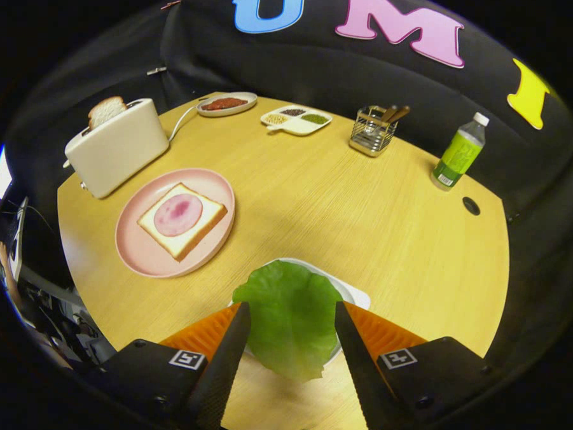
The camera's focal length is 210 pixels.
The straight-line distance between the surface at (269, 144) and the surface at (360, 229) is 29 centimeters.
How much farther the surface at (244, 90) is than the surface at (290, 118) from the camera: 21 centimeters.
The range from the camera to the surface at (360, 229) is 29 centimeters.
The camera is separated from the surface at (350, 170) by 38 centimeters.
